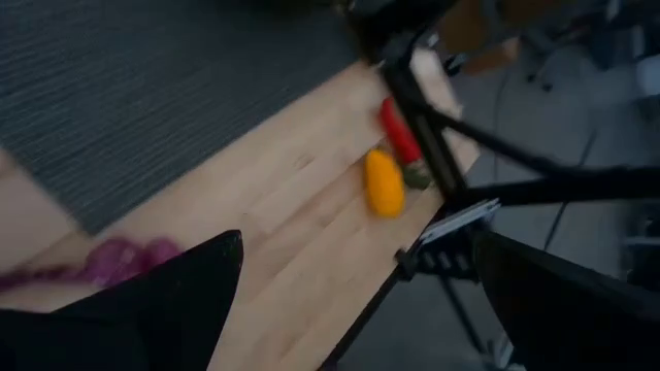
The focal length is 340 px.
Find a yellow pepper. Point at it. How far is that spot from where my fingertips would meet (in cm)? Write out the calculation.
Where the fingertips would meet: at (363, 247), depth ≈ 11.0 cm
Yellow pepper: at (386, 194), depth ≈ 53.3 cm
Forward = object depth - fingertip depth = 53.3 - 11.0 = 42.3 cm
Right of the fingertips ≈ 7.6 cm
Down from the fingertips ≈ -1.0 cm
Distance = sqrt(forward^2 + right^2 + down^2) = sqrt(42.3^2 + 7.6^2 + (-1.0)^2) = 43.0 cm
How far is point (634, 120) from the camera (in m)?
5.17
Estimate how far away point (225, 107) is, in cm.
42.8
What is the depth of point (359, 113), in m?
0.57
